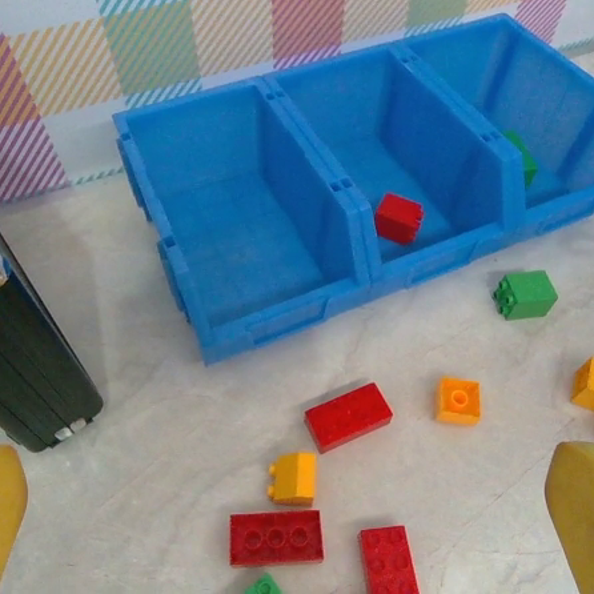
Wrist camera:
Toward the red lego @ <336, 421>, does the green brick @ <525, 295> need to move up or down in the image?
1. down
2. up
1
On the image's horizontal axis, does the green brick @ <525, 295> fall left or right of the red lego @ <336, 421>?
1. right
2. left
1
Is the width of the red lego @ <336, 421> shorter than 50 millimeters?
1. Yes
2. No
1
